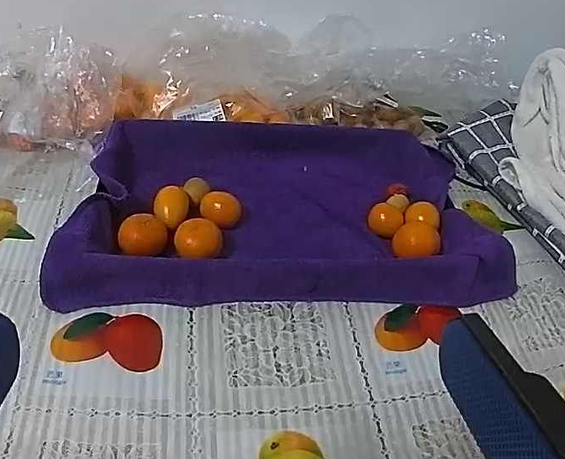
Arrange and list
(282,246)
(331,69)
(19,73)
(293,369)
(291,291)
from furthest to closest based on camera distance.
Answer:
(331,69)
(19,73)
(282,246)
(291,291)
(293,369)

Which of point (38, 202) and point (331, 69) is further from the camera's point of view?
point (331, 69)

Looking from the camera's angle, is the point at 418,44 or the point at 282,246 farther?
the point at 418,44

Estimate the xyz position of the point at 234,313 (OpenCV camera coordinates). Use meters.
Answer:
(-0.037, 0.066, 0.397)

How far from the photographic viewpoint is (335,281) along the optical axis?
0.406 meters

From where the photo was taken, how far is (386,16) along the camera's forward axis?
62.7cm

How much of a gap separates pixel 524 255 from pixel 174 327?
0.344 metres

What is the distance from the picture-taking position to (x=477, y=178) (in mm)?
564

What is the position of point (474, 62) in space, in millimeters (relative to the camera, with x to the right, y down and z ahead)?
(220, -181, 532)

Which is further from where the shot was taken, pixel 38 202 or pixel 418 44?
pixel 418 44

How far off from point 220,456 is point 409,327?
18.3cm

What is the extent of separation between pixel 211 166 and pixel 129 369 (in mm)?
248

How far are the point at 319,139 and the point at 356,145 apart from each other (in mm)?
42

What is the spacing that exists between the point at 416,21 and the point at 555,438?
0.656 meters

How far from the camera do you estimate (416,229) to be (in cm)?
43.5

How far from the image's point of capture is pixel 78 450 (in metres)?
0.291

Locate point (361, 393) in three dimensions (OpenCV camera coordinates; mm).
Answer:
(57, 117, 354)

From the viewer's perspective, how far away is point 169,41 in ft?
1.823

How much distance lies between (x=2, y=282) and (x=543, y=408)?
16.09 inches

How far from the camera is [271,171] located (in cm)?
53.5

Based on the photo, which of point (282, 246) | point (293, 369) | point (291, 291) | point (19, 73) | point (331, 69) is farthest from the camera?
point (331, 69)

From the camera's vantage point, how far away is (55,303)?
0.367 m

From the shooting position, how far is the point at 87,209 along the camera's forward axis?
0.407m
